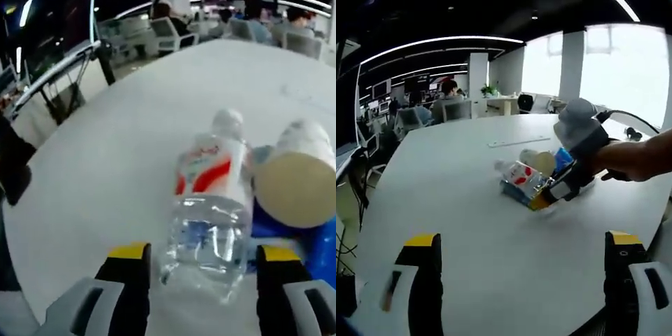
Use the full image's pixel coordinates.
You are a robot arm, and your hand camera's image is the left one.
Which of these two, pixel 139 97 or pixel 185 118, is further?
pixel 139 97

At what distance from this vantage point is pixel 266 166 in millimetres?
89

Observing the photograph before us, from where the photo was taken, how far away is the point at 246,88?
0.906 ft

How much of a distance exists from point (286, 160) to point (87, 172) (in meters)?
0.238

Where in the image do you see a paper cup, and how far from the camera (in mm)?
(299, 184), 78 mm

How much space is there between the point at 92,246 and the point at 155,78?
0.390m

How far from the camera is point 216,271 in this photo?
73mm

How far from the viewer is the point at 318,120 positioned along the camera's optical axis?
187 millimetres

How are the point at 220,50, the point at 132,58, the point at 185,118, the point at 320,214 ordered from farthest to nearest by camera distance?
the point at 132,58
the point at 220,50
the point at 185,118
the point at 320,214

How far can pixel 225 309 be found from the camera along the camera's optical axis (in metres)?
0.091

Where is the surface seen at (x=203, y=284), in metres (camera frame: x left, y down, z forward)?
(-0.016, 0.065, 0.074)

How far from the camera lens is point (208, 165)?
104mm

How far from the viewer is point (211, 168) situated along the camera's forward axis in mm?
102

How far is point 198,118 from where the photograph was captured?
0.238 m

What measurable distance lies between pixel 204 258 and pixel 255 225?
0.217ft

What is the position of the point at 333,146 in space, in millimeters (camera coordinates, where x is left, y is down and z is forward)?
(-235, -36, 149)

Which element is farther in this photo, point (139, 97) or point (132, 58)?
point (132, 58)
